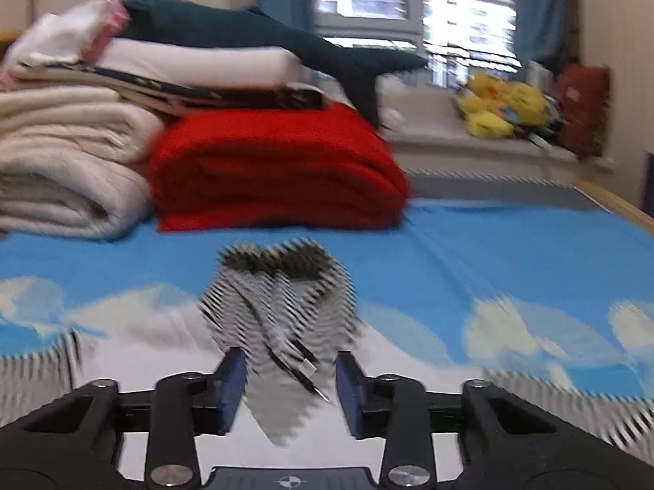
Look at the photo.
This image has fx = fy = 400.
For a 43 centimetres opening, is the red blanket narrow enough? yes
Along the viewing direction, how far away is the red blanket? That's 79.8 centimetres.
